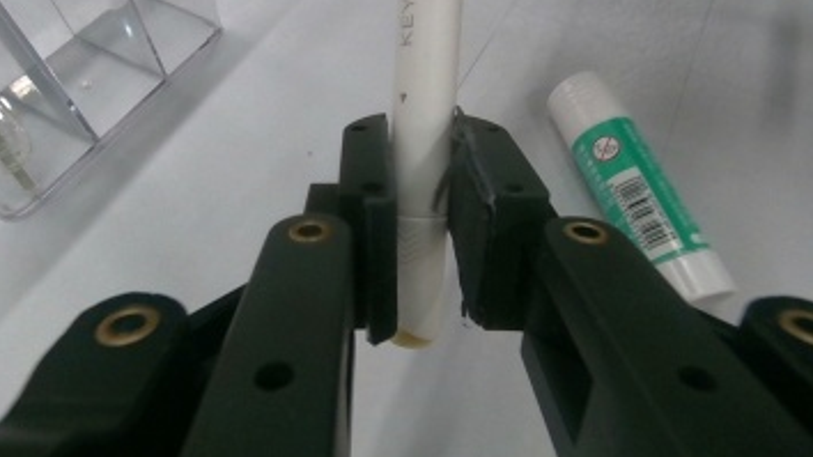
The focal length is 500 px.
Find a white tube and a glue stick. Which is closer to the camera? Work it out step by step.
White tube: at (421, 212), depth ~ 11.2 cm
Glue stick: at (644, 210), depth ~ 16.7 cm
Compare the depths: 11.2 < 16.7
Closer: white tube
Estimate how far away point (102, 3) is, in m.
0.174
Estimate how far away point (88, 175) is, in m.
0.193
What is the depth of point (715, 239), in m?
0.188
